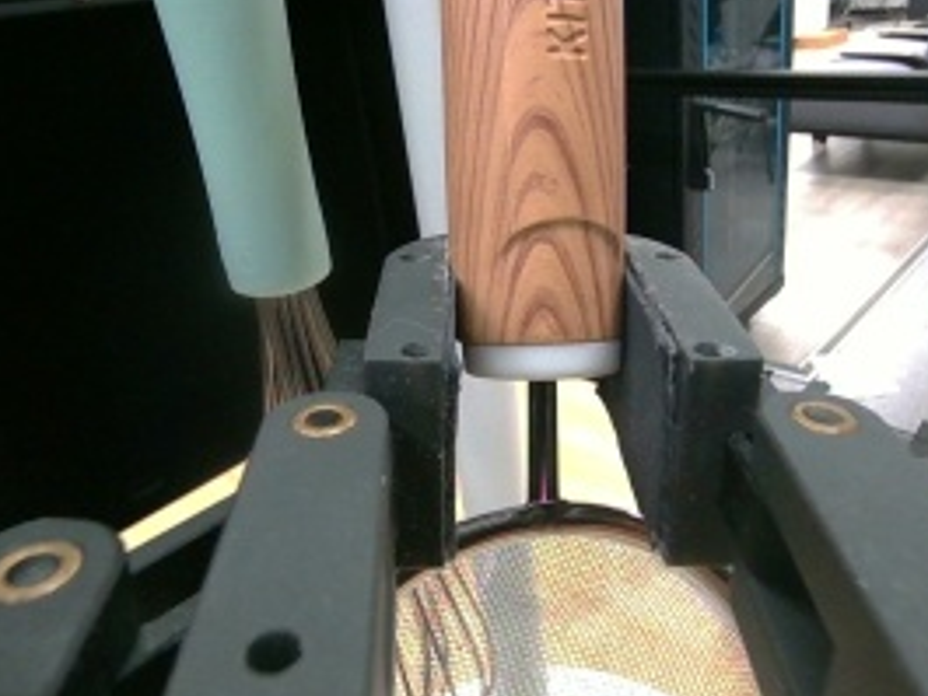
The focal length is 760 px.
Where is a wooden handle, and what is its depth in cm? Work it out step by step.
Position in the image: (534, 85)
Opposite edges: (446, 121), (624, 118)
Span in pixels = √((624 − 446)² + (121 − 118)²) = 178 px
Real span ≈ 2.3 cm
Depth = focal length × real span ÷ span in pixels = 760 × 2.3 ÷ 178 = 9.8 cm
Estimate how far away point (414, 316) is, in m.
0.085
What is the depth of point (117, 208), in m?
1.125
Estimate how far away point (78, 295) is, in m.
1.110
